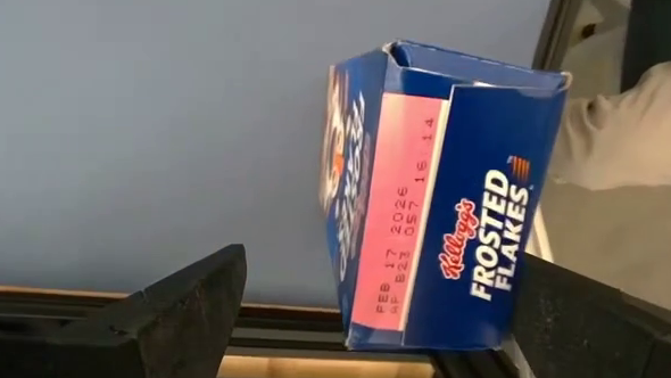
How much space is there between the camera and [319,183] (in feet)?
0.633

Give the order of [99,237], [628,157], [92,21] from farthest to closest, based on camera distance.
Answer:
[628,157], [99,237], [92,21]

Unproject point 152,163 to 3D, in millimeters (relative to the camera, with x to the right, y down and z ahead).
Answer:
(-89, -12, 179)

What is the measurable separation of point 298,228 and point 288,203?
0.015 metres

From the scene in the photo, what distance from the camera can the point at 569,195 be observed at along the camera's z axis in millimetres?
1007

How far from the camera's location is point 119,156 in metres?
0.176

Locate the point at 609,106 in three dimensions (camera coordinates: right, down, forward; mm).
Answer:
(396, -119, 529)

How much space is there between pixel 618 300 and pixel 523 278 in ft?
0.068

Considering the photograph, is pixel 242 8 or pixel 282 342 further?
pixel 282 342

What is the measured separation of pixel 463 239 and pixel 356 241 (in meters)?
0.024

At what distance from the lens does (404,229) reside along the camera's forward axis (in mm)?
78

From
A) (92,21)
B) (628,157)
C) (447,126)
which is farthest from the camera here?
(628,157)

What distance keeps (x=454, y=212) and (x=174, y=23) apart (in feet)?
0.496

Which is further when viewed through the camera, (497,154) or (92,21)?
(92,21)

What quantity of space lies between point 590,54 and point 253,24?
0.928m

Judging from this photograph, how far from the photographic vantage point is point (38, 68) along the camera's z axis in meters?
0.161

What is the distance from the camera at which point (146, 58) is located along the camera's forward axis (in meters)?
0.166

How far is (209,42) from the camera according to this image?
6.61 inches

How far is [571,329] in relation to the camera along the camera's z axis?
7.4cm

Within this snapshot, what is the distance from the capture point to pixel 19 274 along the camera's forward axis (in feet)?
0.607

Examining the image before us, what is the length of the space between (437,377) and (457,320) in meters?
0.146

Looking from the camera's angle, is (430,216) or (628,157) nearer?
(430,216)

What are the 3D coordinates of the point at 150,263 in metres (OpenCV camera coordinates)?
(-0.097, 0.039, 0.193)
